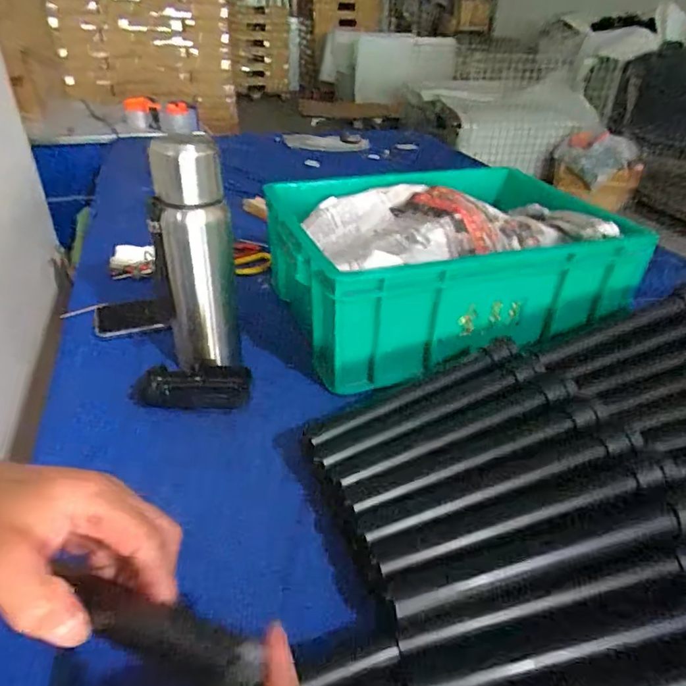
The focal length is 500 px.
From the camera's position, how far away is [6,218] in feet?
4.131

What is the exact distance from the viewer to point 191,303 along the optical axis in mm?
516

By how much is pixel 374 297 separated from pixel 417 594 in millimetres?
261

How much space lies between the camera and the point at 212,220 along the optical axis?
469mm

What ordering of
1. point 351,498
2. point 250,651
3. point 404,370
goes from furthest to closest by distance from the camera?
point 404,370 → point 351,498 → point 250,651

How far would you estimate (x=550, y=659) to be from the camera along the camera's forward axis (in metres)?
0.303

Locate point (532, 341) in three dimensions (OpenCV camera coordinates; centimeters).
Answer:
(22.6, -0.2, 59.2)

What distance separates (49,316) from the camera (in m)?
1.311

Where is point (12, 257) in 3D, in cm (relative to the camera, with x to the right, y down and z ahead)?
(-84.0, -21.7, 126.6)

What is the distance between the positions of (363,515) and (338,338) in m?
0.186

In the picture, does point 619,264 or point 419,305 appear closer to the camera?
point 419,305

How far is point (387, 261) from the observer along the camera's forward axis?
46.8cm

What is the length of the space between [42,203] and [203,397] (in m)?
1.108

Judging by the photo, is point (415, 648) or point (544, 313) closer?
point (415, 648)

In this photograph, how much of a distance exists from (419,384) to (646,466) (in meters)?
0.196

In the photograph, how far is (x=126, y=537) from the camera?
0.261 metres

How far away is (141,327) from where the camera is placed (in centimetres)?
60.4

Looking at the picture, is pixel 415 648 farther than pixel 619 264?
No

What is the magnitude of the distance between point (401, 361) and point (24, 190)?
4.049 feet

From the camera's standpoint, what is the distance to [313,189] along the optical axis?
0.684 m

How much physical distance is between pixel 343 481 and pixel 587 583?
0.599 feet

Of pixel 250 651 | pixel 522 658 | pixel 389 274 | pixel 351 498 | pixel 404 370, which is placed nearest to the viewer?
pixel 250 651

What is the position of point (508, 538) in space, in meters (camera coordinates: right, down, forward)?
(0.115, 0.136, 0.344)
